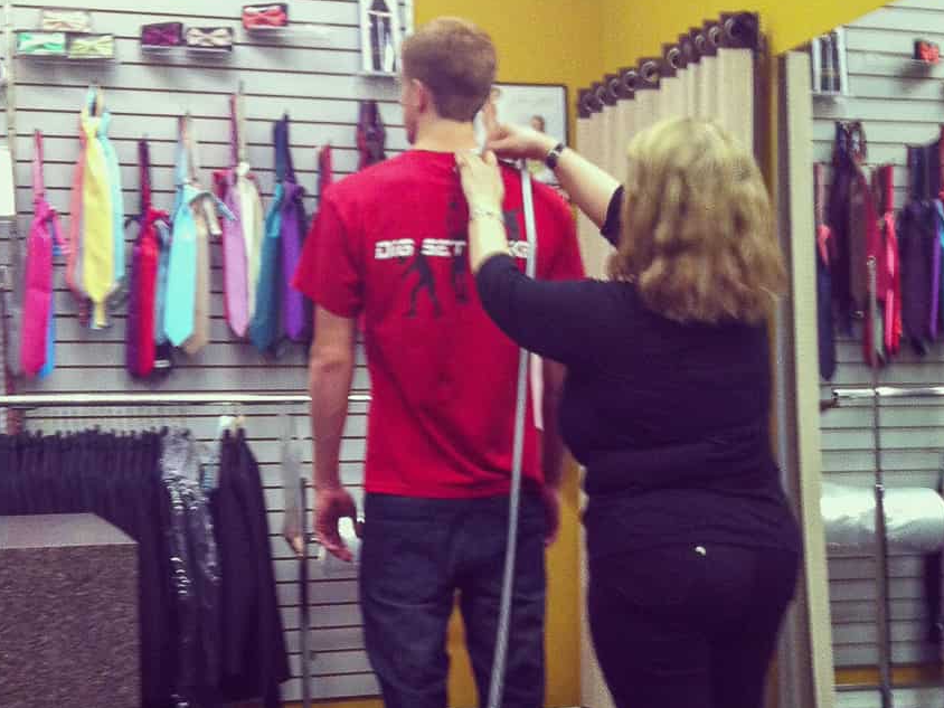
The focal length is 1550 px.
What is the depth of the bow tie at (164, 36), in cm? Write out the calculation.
Edges: (139, 37), (183, 34)
Real span: about 13.7 cm
Span in pixels = sqrt((183 - 139)^2 + (37 - 34)^2) = 44 px
Depth = focal length * real span / span in pixels = 1550 * 13.7 / 44 = 482.6 cm
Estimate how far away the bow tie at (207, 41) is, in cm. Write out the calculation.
Edges: (185, 39), (235, 39)
Real span: about 15.5 cm
Span in pixels = 235 - 185 = 50 px
Depth = focal length * real span / span in pixels = 1550 * 15.5 / 50 = 480.5 cm
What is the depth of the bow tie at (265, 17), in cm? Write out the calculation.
Edges: (240, 19), (290, 15)
Real span: about 15.6 cm
Span in pixels = sqrt((290 - 240)^2 + (19 - 15)^2) = 50 px
Depth = focal length * real span / span in pixels = 1550 * 15.6 / 50 = 483.6 cm
